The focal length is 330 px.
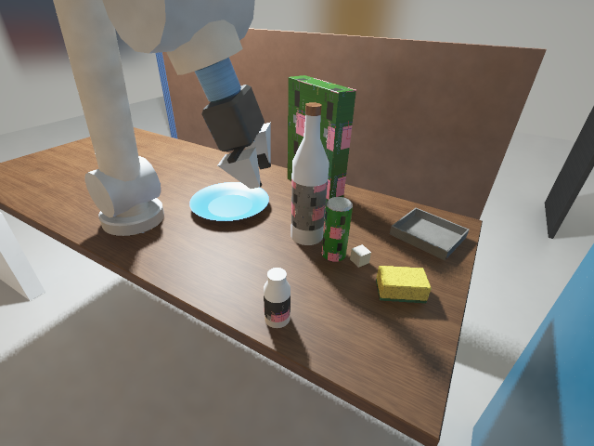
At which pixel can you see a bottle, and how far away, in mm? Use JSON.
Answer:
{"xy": [277, 298], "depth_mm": 518}

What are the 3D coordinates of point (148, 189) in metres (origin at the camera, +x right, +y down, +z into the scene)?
(-0.341, -0.078, 0.760)

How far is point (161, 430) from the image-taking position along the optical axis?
121.2 cm

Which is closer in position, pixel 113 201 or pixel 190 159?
pixel 113 201

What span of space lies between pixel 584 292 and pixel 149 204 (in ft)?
3.352

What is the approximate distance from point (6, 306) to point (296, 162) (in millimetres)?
1875

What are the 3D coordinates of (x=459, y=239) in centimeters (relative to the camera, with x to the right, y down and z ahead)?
(36.8, 3.7, 74.4)

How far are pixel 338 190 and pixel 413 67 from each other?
1.548 ft

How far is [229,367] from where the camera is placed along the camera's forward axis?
1.428 m

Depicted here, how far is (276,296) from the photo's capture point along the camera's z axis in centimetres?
51.8

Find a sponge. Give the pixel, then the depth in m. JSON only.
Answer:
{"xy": [403, 284], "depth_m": 0.596}

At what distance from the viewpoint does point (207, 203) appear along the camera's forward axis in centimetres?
88.2

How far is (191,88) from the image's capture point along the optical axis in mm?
1491

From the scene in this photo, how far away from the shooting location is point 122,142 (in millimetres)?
672

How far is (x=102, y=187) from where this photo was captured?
2.277 ft

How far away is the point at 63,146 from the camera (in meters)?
1.211

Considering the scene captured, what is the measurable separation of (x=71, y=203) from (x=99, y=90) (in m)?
0.413

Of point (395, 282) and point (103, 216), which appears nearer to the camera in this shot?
point (395, 282)

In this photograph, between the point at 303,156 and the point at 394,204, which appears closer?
the point at 303,156

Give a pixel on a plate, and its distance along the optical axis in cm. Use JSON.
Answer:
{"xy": [228, 202], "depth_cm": 89.6}
